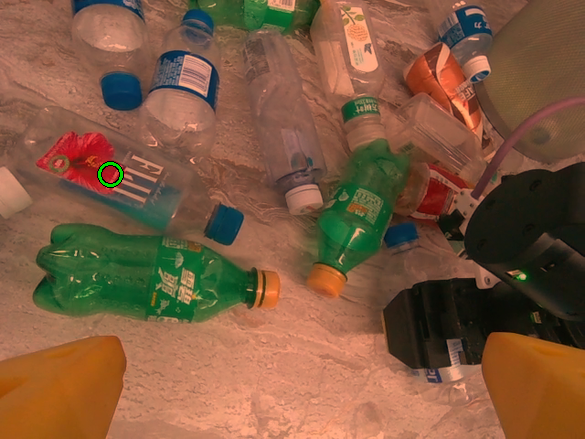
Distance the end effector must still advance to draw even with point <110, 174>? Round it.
17 cm

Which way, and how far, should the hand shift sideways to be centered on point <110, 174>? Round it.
13 cm to the left

